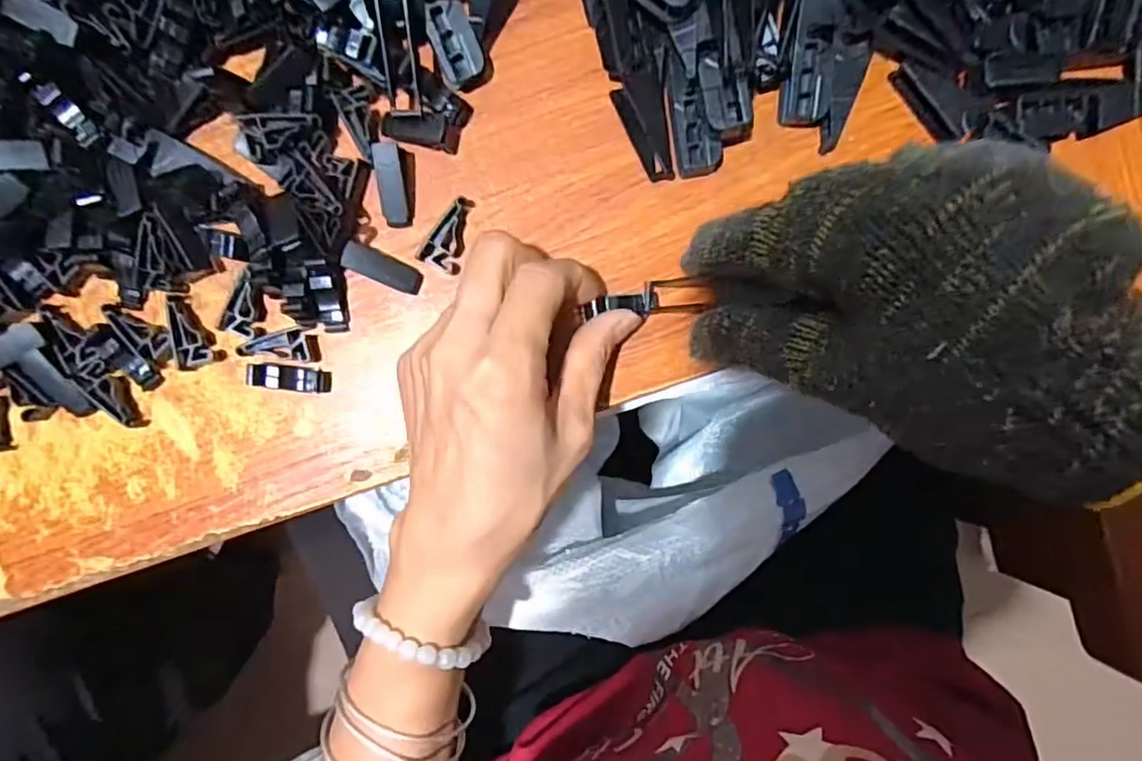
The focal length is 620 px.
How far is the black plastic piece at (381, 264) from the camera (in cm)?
25.4
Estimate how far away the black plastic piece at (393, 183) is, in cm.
24.9
